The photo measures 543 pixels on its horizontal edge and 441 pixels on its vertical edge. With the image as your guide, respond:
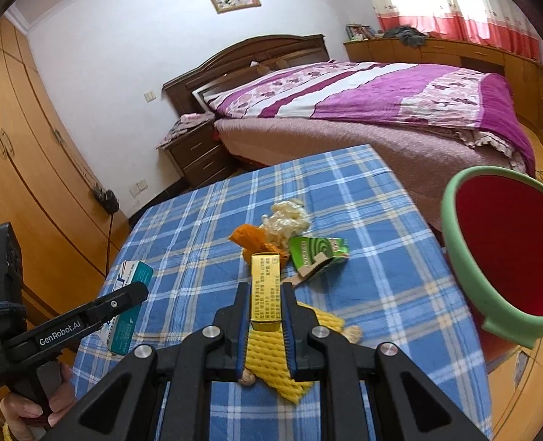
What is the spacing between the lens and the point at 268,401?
14.9cm

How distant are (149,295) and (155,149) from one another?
1843 mm

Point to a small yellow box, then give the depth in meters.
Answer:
[265, 289], 0.120 meters

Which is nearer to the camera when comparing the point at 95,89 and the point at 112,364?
the point at 112,364

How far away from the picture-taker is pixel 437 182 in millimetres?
535

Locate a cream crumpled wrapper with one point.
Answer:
[287, 221]

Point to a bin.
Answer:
(498, 245)

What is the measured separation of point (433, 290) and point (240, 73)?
2.279 metres

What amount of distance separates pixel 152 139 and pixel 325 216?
1.936m

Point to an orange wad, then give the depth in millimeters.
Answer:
[254,239], 238 millimeters

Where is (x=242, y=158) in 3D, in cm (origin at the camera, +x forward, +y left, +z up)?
(164.3, 21.1, 46.7)

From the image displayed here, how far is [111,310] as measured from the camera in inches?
5.01

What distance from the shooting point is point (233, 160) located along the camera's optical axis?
1.841 m

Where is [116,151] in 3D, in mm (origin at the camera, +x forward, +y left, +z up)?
(1551, 1327, 619)

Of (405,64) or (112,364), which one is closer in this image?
(112,364)

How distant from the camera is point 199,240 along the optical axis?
13.97 inches

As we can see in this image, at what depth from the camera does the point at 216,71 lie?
1748 millimetres

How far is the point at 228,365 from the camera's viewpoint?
0.204 ft

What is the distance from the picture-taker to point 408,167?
60.0 centimetres

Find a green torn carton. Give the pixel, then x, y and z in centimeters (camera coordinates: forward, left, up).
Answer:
[318, 252], at (24.8, -5.3, -3.6)

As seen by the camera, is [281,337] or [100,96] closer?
[281,337]

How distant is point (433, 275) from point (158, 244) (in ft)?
1.444
